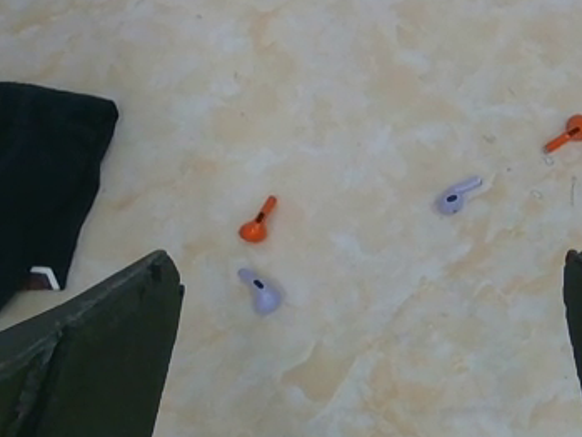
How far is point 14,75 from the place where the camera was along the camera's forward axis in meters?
0.491

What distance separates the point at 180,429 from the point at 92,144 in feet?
0.612

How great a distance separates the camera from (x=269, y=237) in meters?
0.406

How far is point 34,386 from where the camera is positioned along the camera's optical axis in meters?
0.092

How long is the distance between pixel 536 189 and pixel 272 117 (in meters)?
0.176

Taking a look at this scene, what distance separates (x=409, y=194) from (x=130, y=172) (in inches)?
7.22

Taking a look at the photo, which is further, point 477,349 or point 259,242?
point 259,242

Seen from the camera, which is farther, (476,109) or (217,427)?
(476,109)

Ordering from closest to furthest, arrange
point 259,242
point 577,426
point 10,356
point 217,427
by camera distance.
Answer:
point 10,356 < point 577,426 < point 217,427 < point 259,242

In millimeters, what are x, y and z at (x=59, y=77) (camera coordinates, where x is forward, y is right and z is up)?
(483, -164, 101)

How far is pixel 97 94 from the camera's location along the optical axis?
47.1 centimetres

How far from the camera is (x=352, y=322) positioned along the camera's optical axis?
0.377 m

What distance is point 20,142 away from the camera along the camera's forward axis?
42.0 centimetres

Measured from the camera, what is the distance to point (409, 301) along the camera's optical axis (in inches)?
14.72

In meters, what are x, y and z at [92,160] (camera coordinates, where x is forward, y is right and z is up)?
(0.436, -0.127, 0.038)

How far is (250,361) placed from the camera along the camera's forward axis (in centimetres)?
38.2

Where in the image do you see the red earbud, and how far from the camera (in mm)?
(257,222), 399 mm

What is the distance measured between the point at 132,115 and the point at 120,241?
9.0cm
